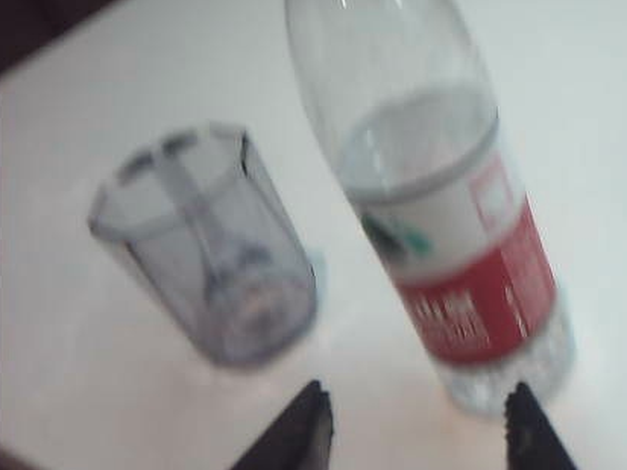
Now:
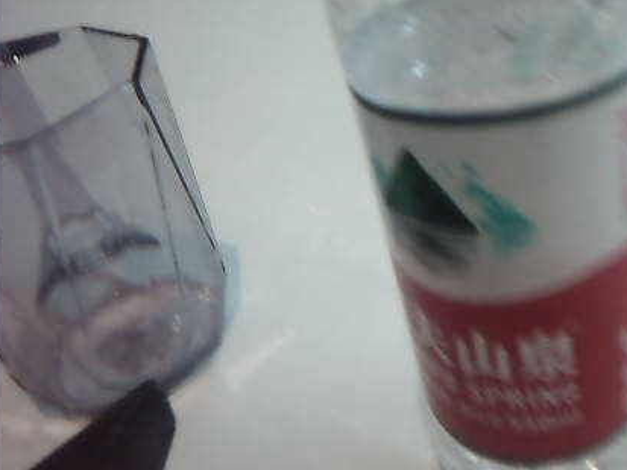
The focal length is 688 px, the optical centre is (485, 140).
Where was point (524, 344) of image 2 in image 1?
[448, 305]
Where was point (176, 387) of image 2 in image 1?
[293, 345]
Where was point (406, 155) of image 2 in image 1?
[367, 214]
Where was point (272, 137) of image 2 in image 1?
hidden
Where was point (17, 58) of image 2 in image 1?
[176, 153]
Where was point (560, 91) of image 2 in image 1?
[426, 181]
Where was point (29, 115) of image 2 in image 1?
[188, 188]
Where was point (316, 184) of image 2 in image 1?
hidden
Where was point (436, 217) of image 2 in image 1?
[385, 244]
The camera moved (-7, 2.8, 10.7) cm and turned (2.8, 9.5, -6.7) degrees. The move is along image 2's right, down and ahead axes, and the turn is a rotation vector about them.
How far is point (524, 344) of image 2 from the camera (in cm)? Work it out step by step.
Match in image 1: (448, 305)
Lens distortion: small
Without the rotation = (448, 305) rotated by (-2.8, -9.5, 6.7) degrees = (308, 333)
Parallax in x = 308 − 524 = -216 px
Pixels from centre = 308 − 485 = -177 px
Depth = (focal length × move right − pixels from centre × move ahead) ÷ parallax = (688 × (-7) − (-177) × 10.7) ÷ (-216) = (-4816 − (-1893.9)) ÷ (-216) = -2922.1 ÷ (-216) = 13.5 cm
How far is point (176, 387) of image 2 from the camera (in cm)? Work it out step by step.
Match in image 1: (293, 345)
Lens distortion: small
Without the rotation = (293, 345) rotated by (-2.8, -9.5, 6.7) degrees = (131, 364)
Parallax in x = 131 − 176 = -45 px
Pixels from centre = 131 − 485 = -354 px
Depth = (focal length × move right − pixels from centre × move ahead) ÷ parallax = (688 × (-7) − (-354) × 10.7) ÷ (-45) = (-4816 − (-3787.8)) ÷ (-45) = -1028.2 ÷ (-45) = 22.8 cm
